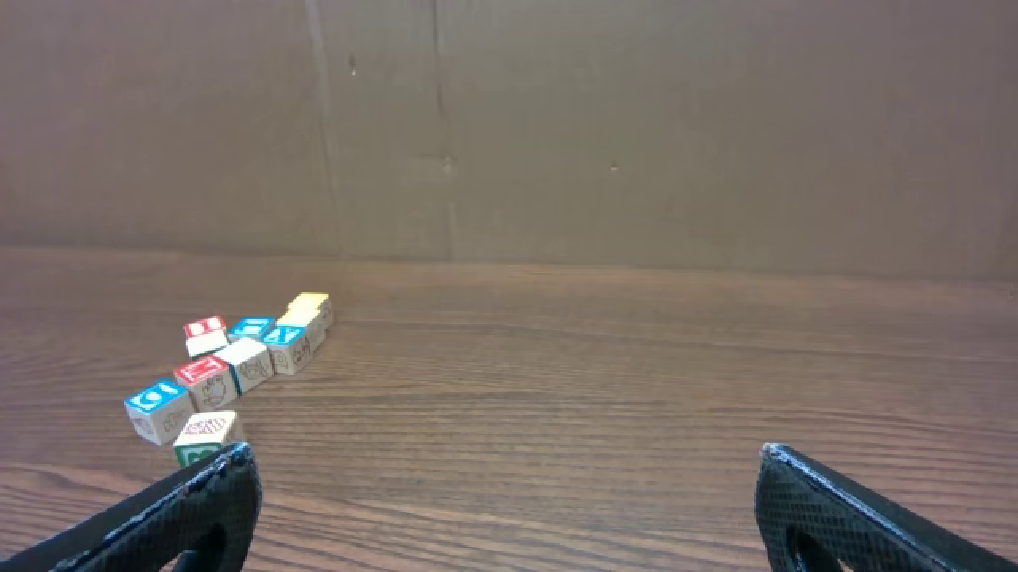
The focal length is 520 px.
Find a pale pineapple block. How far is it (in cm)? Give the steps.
Pixel: (245, 355)
Edges: (235, 342), (260, 383)
Size in the image = sqrt((260 - 235)^2 + (383 - 342)^2) = 48 px
Physical size ≈ 4.0 cm
Depth = focal length * physical size / size in the image = 520 * 4.0 / 48 = 43.3 cm
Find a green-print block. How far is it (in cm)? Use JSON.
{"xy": [188, 450], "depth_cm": 32.5}
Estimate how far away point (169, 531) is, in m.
0.07
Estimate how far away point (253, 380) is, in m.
0.42
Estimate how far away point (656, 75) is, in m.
0.53
